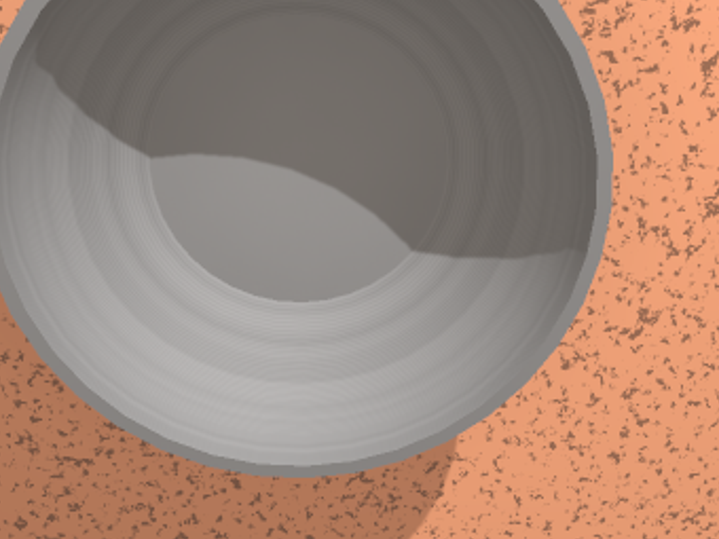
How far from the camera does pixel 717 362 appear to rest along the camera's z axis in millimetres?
248

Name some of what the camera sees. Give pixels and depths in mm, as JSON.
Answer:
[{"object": "bowl", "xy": [292, 170], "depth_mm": 220}]

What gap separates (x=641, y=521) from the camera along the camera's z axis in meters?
0.265

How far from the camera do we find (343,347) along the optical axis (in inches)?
9.02

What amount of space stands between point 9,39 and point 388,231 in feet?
0.286

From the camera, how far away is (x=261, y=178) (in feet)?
0.724

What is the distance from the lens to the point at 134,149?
21.5 cm

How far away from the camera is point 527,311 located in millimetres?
212

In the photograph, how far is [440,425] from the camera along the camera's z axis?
0.214 m

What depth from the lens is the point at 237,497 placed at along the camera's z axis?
0.837 feet

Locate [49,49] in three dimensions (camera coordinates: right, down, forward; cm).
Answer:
(-5.5, -3.9, 18.8)

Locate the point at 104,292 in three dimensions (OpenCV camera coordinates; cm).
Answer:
(-5.3, 0.5, 21.5)
